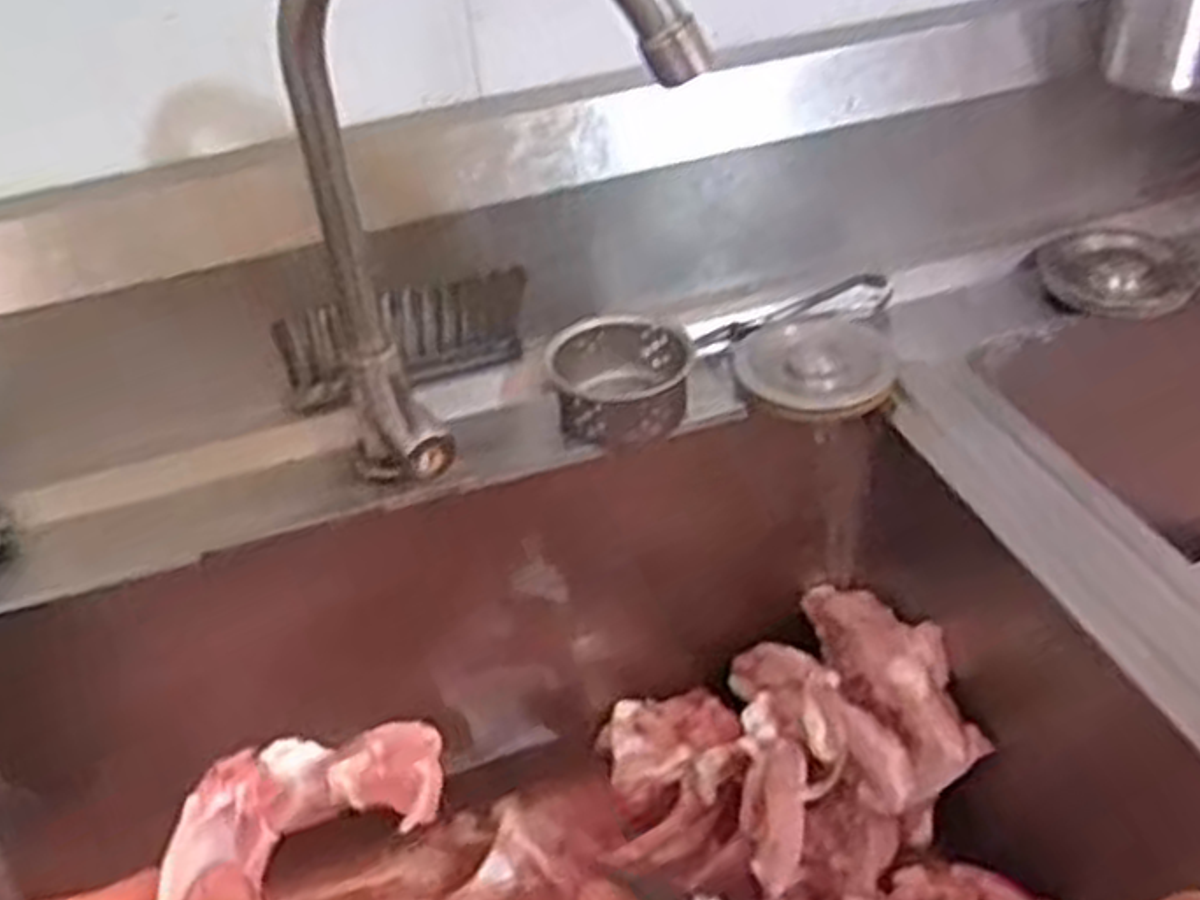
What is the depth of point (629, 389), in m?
0.62
